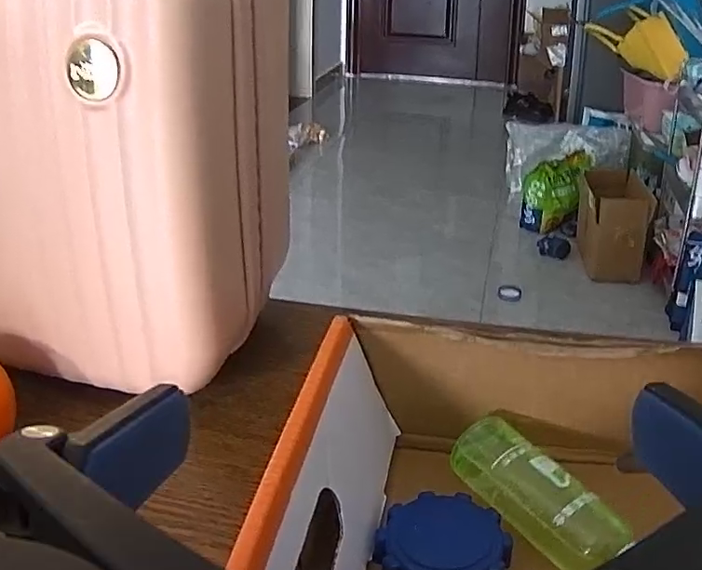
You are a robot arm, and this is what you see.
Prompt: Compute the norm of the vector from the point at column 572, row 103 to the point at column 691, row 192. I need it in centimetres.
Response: 113.0 cm.

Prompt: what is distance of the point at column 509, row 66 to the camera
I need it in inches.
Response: 167.4 in.

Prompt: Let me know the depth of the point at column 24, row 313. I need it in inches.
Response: 12.9 in.

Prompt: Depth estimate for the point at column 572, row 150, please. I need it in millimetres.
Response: 2380 mm.

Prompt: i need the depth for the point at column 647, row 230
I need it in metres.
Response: 1.932 m.

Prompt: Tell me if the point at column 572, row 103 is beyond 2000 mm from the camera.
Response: Yes.

